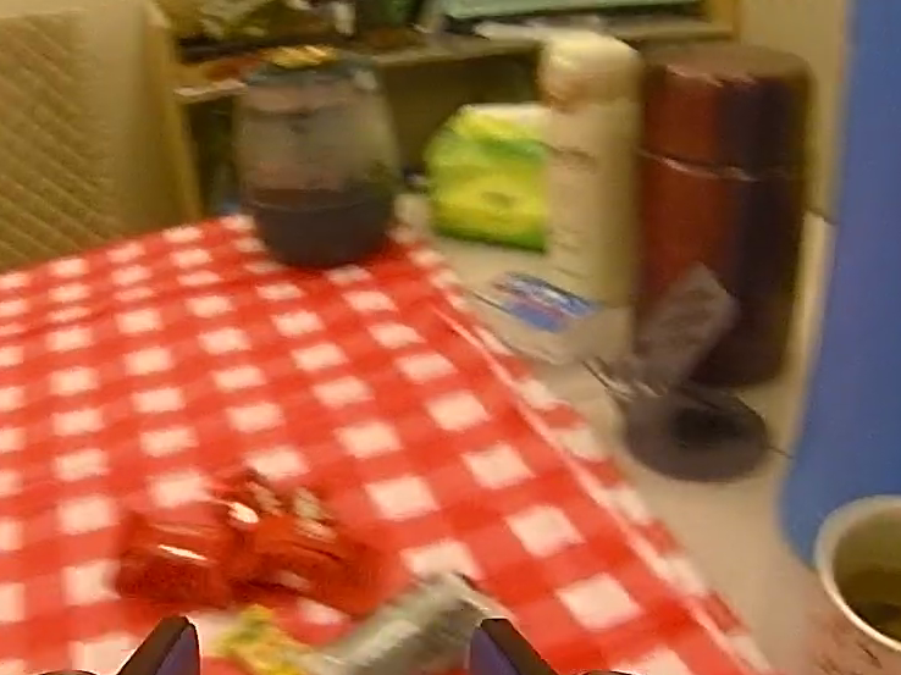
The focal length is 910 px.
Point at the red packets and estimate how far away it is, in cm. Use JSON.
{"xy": [252, 541], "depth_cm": 43.8}
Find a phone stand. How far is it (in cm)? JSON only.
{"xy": [691, 419], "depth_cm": 50.2}
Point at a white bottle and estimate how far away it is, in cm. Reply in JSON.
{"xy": [587, 162], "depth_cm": 58.0}
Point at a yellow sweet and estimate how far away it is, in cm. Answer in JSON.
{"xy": [270, 651], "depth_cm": 39.0}
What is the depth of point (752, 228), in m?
0.476
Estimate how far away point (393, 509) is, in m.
0.477
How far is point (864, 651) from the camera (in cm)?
28.2
